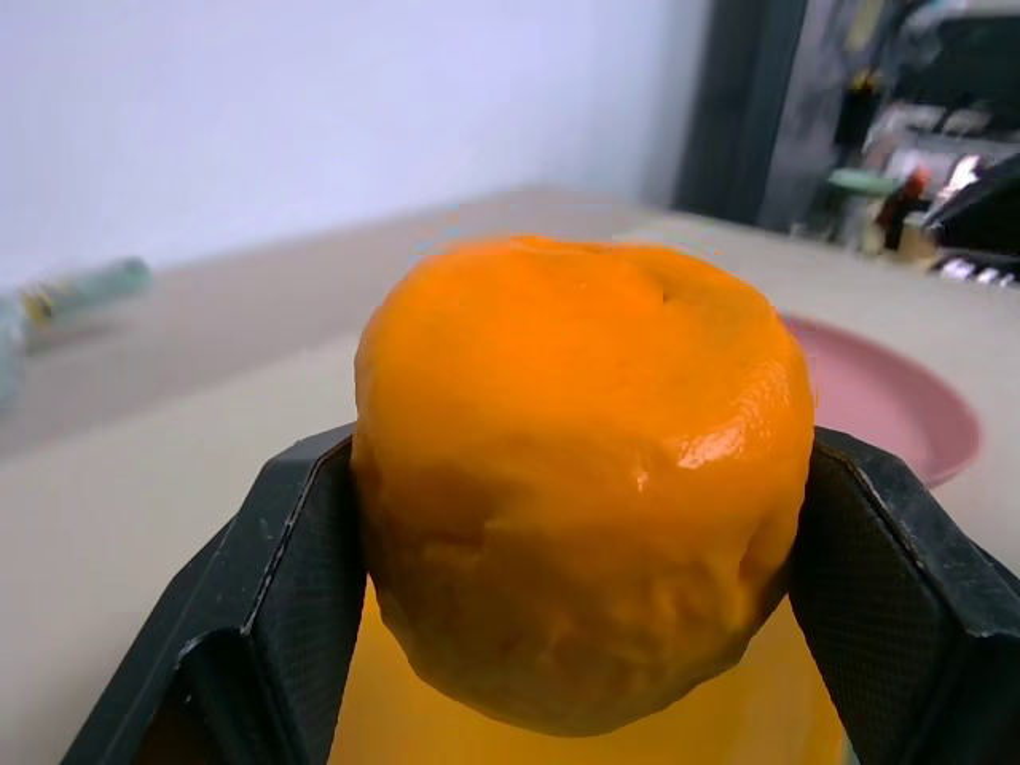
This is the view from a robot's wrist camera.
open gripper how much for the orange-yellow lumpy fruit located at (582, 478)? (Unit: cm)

Close to 5.4 centimetres.

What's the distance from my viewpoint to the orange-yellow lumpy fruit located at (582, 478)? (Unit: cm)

The depth is 6.2 centimetres.

